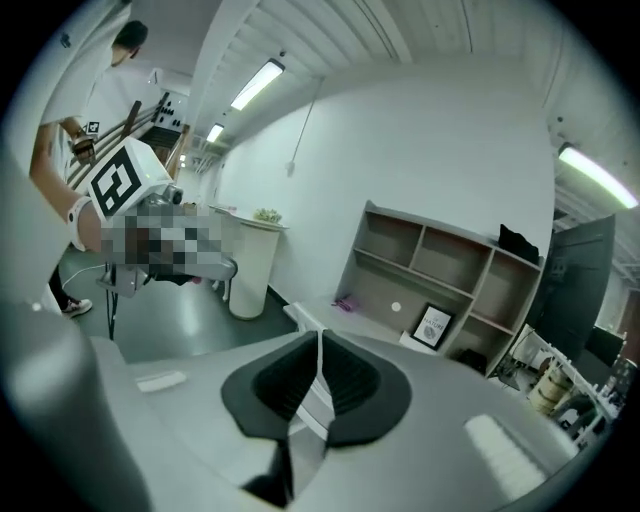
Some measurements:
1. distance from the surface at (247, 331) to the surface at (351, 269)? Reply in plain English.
858 mm or so.
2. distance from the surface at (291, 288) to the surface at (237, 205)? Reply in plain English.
1892 mm or so.
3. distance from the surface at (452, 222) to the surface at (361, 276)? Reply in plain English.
576 mm or so.
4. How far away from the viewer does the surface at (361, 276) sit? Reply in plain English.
Looks like 895 mm.
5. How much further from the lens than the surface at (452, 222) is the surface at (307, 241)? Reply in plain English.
About 619 mm further away.
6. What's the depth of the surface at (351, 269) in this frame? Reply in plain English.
It's 877 mm away.
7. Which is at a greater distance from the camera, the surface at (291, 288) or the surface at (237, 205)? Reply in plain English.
the surface at (237, 205)
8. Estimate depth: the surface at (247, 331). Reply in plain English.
It's 971 mm away.
